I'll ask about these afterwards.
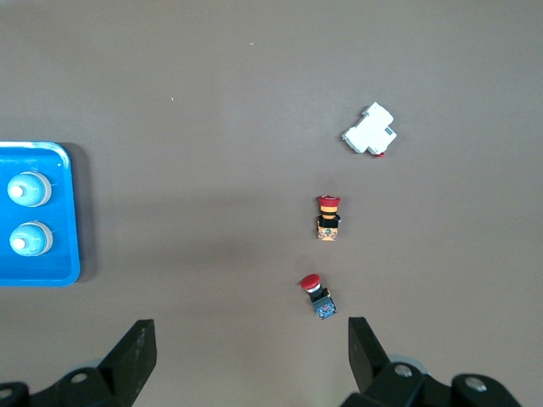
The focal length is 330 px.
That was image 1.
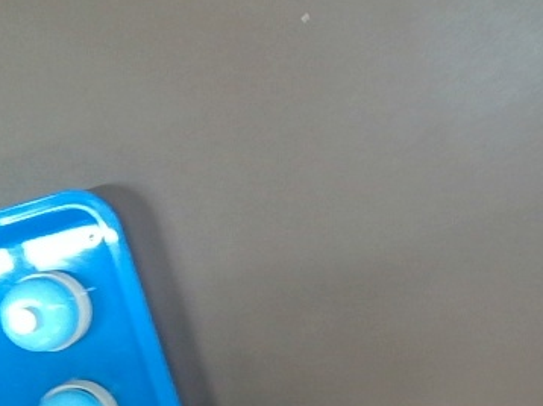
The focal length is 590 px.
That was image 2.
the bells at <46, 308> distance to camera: 46.4cm
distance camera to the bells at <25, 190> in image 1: 56.4cm
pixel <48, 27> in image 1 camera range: 55.9cm
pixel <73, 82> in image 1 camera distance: 57.3cm
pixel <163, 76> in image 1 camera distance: 56.9cm
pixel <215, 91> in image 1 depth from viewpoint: 57.2cm
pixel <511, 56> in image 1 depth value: 55.4cm
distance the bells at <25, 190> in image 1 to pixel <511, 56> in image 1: 86.5cm
